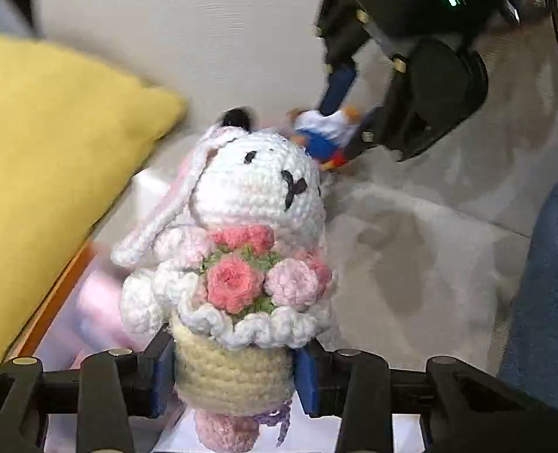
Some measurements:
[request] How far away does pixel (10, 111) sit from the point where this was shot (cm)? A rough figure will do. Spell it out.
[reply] Forty-six centimetres
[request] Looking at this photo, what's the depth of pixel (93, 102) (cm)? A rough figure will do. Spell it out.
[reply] Forty-eight centimetres
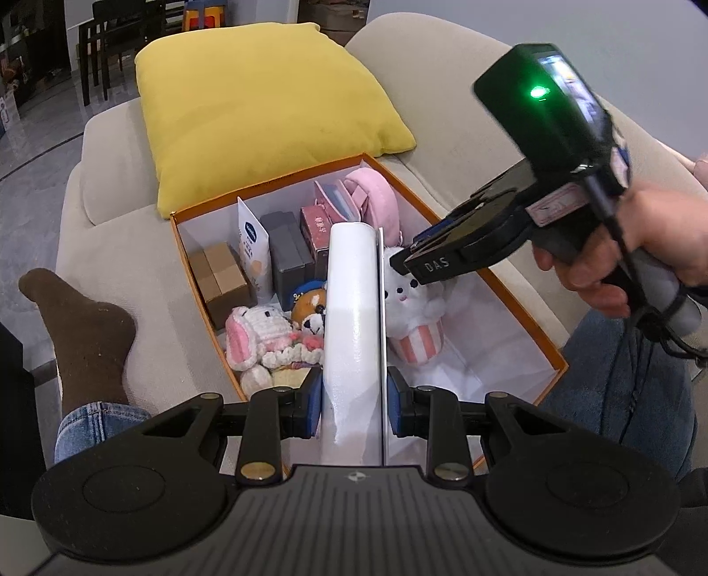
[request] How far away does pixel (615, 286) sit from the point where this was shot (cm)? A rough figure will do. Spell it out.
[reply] Fourteen centimetres
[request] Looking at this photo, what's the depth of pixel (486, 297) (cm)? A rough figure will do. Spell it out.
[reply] Twenty-eight centimetres
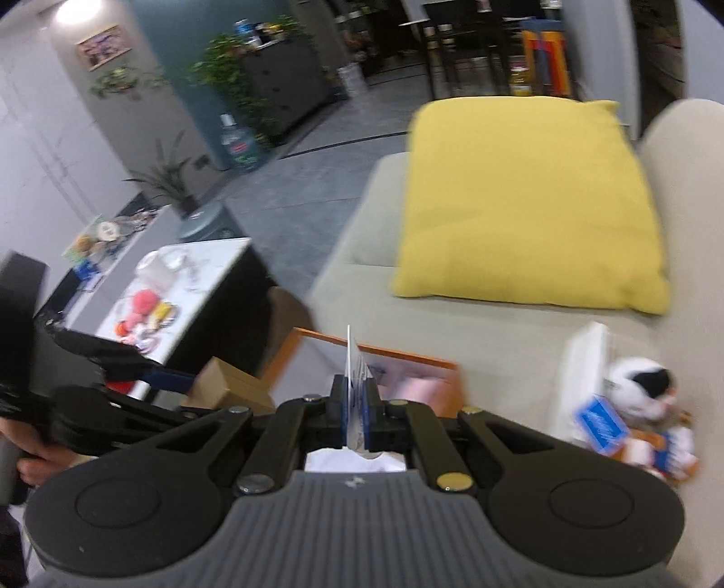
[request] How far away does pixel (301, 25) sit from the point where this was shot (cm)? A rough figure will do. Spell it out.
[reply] Two hundred eighty-five centimetres
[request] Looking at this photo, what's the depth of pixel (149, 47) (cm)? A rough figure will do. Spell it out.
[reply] One hundred eighty-six centimetres
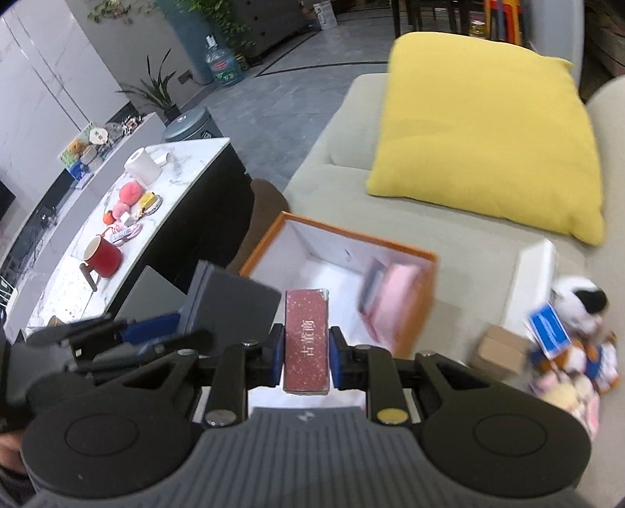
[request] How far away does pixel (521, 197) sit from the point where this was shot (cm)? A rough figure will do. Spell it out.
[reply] Thirty-six centimetres
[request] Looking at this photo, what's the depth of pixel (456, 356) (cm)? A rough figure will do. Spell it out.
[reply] Thirty-five centimetres
